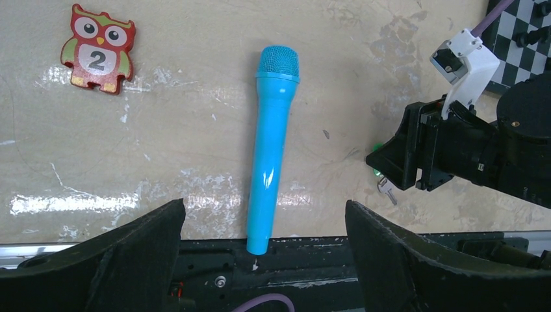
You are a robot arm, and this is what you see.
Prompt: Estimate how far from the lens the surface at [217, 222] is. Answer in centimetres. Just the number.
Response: 33.1

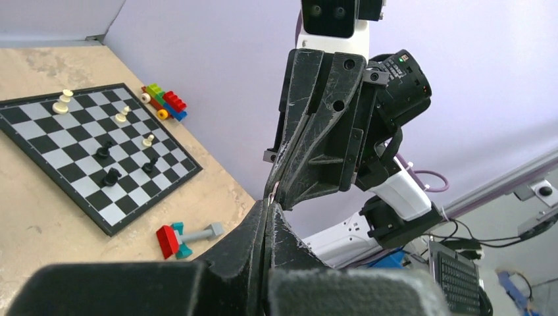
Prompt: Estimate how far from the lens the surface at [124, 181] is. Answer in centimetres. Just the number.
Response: 59.0

